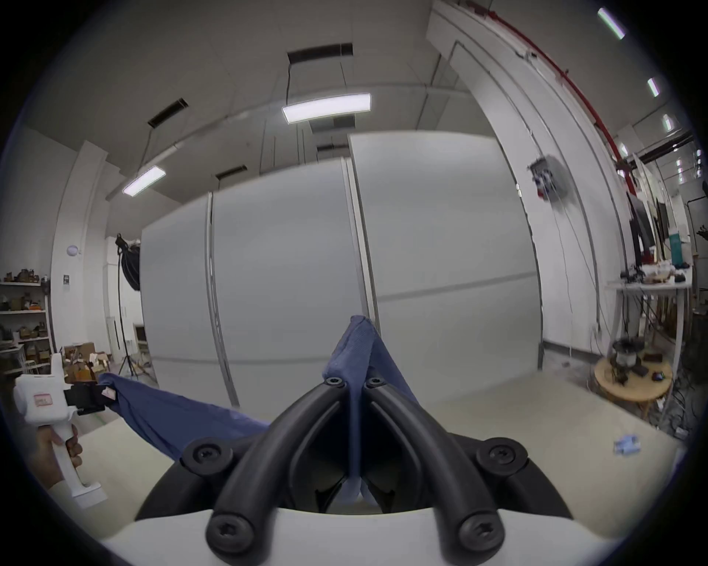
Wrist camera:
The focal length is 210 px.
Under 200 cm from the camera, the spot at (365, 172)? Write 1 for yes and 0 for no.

1

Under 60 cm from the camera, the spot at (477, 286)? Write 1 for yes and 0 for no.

0

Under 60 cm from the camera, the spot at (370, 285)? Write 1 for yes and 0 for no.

0

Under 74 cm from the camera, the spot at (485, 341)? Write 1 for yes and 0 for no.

0

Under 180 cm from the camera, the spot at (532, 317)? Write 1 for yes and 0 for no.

1

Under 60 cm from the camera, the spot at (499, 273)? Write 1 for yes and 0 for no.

0

